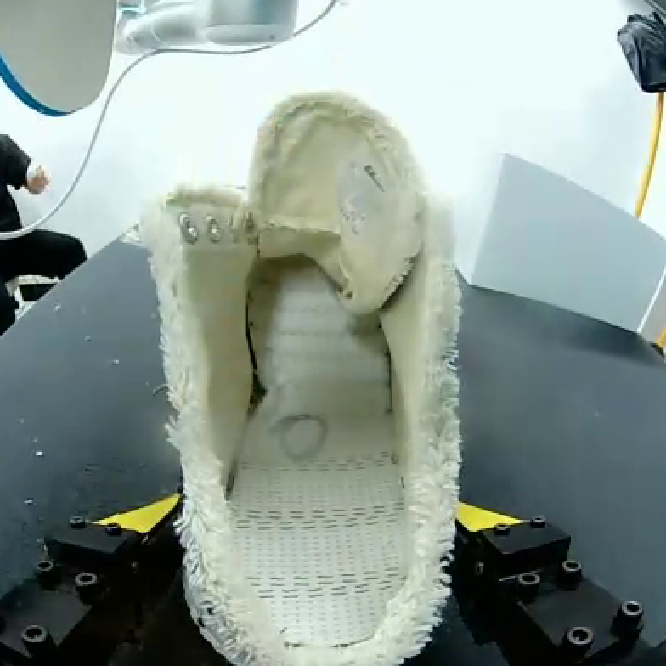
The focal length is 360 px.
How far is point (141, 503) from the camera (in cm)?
11.9
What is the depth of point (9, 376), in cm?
15.9
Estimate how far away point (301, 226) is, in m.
0.149
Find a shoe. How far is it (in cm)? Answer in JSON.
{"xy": [311, 401], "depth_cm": 15.3}
